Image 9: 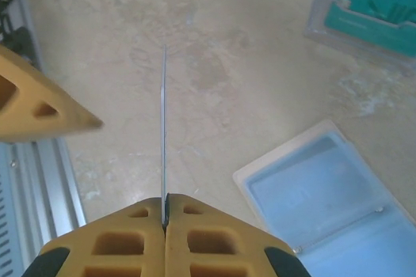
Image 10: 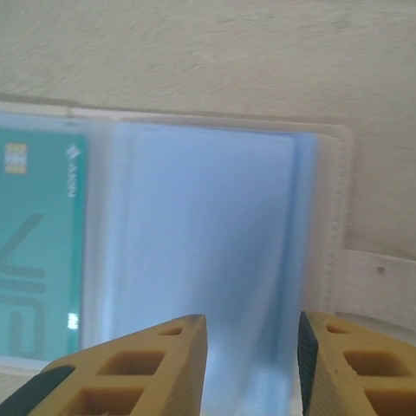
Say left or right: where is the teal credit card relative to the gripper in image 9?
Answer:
right
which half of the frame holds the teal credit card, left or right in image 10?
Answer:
left
